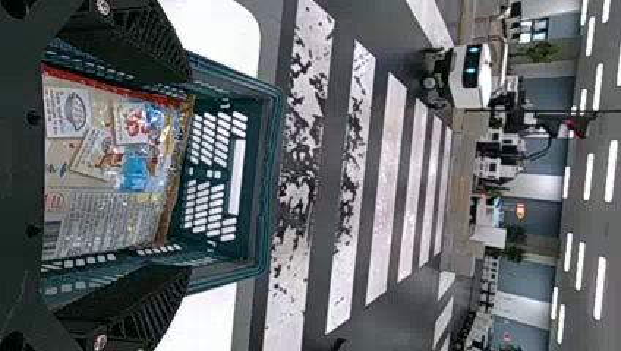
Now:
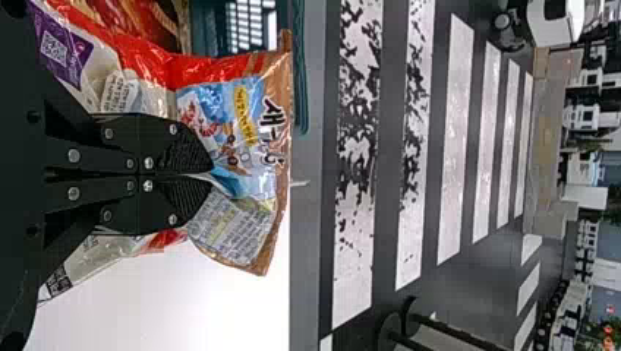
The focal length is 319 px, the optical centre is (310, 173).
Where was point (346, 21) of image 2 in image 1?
[295, 72]
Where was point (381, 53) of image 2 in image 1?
[326, 103]
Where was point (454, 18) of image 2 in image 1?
[391, 76]
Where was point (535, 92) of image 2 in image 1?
[453, 144]
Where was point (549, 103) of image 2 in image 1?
[464, 154]
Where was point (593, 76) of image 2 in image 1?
[496, 134]
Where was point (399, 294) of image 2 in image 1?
[328, 338]
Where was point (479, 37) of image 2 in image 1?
[410, 94]
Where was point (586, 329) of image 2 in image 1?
out of view
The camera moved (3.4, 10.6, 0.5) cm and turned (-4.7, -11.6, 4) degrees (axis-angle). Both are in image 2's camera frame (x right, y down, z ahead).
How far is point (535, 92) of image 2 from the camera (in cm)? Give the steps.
In image 1: (453, 144)
Lens distortion: small
Corrected for the turn = (453, 144) rotated by (4.7, 11.6, -4) degrees = (538, 98)
Shift in y = 98 - 92 = 6 px, too small to triangulate
Estimated depth ≈ 514.6 cm
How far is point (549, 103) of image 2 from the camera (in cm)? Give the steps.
In image 1: (464, 154)
Lens distortion: small
Corrected for the turn = (464, 154) rotated by (4.7, 11.6, -4) degrees = (553, 108)
Shift in y = 108 - 103 = 5 px, too small to triangulate
Estimated depth ≈ 570.5 cm
